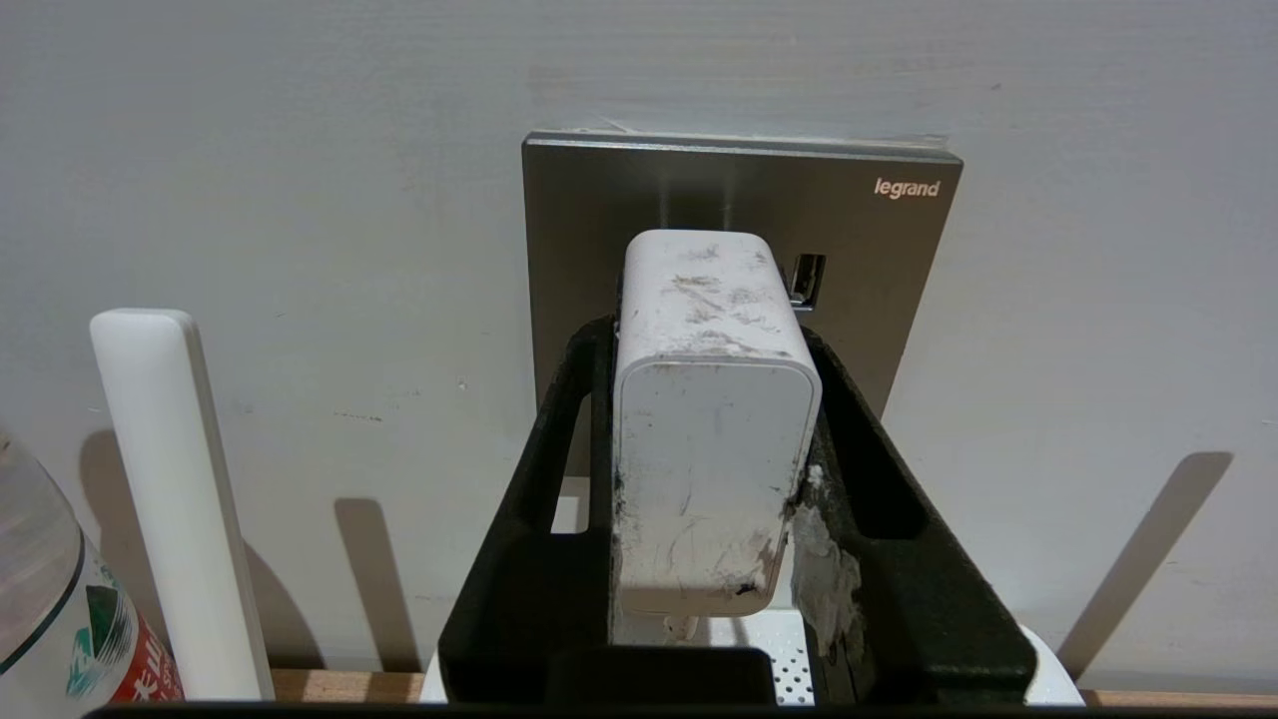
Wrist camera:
Give me the longest visible dimension of the adapter located at (714,420).
1) 3.9 centimetres
2) 7.2 centimetres
=> 2)
Estimate the adapter located at (714,420)'s real width, not how big it looks in the image.
1) 1.5 centimetres
2) 3.1 centimetres
=> 2)
I need to know which is nearer the camera, the wall socket located at (879,241) or the adapter located at (714,420).
1) the wall socket
2) the adapter
=> 2)
